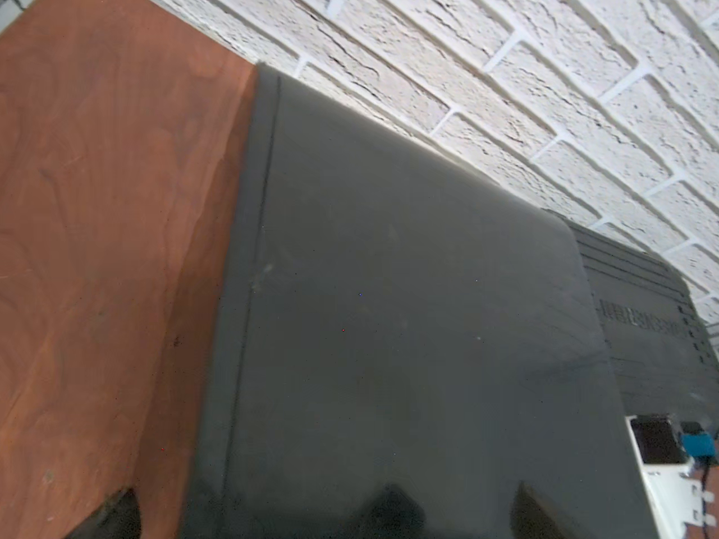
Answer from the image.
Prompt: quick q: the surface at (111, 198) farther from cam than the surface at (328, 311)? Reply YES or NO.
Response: YES

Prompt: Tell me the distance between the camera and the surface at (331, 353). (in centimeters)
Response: 11.2 centimetres

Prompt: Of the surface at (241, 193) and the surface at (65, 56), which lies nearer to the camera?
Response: the surface at (241, 193)

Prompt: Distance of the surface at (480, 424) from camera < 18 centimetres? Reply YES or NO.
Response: YES

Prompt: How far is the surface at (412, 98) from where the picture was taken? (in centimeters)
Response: 46.1 centimetres

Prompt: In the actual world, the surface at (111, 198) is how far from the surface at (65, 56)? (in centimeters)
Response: 13.0 centimetres

